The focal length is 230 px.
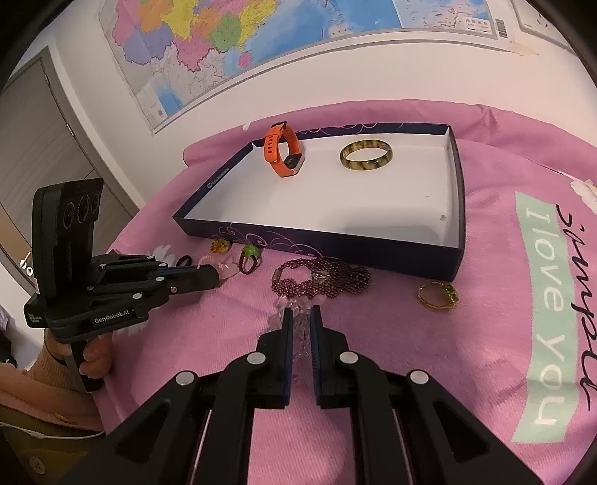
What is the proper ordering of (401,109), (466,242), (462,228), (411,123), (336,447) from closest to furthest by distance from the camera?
(336,447)
(462,228)
(466,242)
(411,123)
(401,109)

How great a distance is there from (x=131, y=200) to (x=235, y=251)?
57.08 inches

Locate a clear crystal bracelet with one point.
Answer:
(294, 305)

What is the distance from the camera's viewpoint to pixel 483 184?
0.513 ft

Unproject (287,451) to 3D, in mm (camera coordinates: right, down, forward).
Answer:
(-7, 105, 91)

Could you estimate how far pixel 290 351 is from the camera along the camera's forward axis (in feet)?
0.28

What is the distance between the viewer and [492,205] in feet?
0.46

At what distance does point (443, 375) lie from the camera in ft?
0.30

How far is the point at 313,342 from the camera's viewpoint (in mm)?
91

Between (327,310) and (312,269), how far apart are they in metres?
0.04

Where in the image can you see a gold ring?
(438, 294)

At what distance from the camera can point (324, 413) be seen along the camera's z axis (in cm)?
10.1

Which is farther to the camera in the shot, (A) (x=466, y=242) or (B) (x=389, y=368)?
(A) (x=466, y=242)

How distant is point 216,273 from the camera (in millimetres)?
180

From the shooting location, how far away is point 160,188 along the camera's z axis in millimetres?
923

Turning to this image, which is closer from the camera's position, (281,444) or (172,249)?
(281,444)

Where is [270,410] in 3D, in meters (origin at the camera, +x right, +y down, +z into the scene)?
(-0.017, 0.088, 0.111)

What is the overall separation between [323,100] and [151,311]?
0.39 metres
